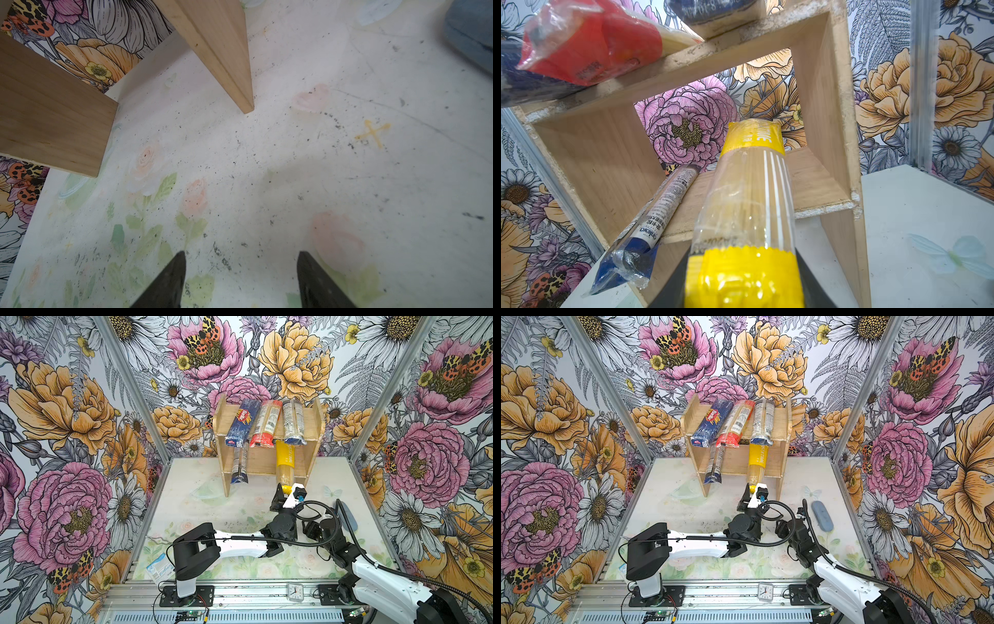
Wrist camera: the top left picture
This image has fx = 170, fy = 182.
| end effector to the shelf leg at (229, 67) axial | 14 centimetres. |
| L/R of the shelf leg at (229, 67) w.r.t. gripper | Left. |
